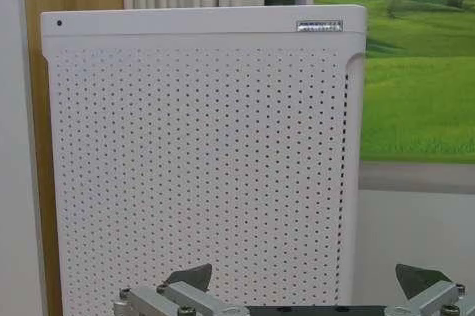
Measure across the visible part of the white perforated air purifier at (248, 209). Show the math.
True size ≈ 53.9 cm
Edges: (57, 215), (355, 207)
Size in the image = √((355 − 57)² + (215 − 207)²) = 298 px
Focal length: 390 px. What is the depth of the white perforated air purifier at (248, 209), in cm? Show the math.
Depth = focal length × true size / size in the image = 390 × 53.9 / 298 = 70.5 cm
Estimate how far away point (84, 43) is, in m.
0.661
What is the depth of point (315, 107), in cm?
61.3
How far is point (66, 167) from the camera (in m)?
0.699
